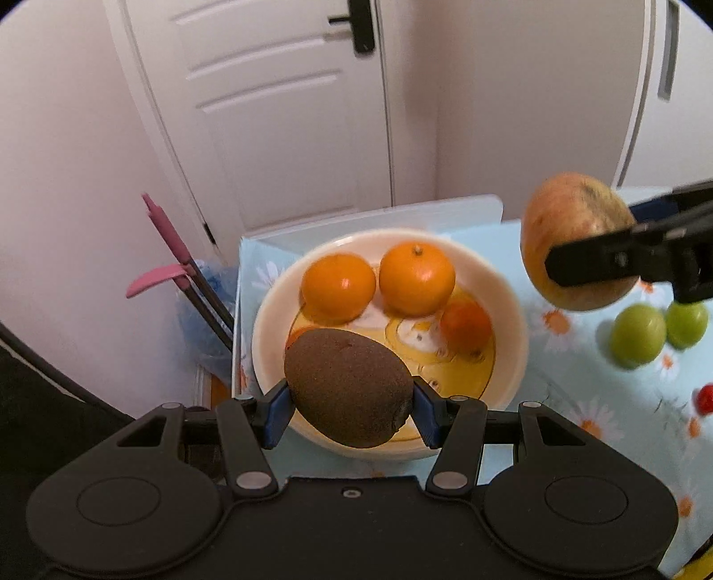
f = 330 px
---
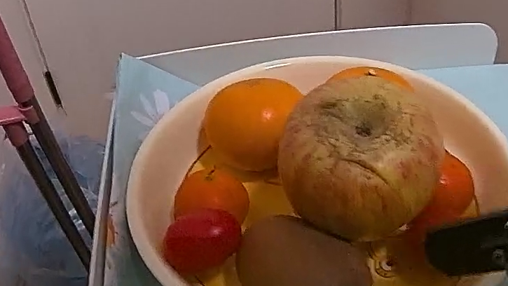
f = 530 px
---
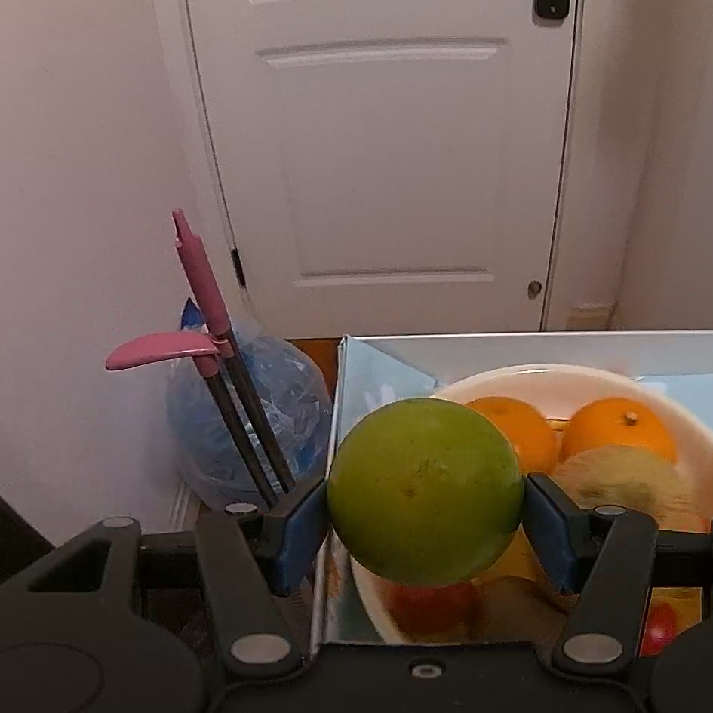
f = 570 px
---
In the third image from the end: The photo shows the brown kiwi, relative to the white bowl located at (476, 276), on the left.
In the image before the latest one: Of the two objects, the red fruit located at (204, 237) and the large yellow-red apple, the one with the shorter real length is the red fruit.
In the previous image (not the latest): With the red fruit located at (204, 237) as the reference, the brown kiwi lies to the right in the picture.
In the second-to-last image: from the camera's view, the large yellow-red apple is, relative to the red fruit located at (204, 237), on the right.
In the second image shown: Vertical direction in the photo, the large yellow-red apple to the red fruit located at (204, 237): down.
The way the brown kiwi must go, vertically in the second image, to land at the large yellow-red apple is up.
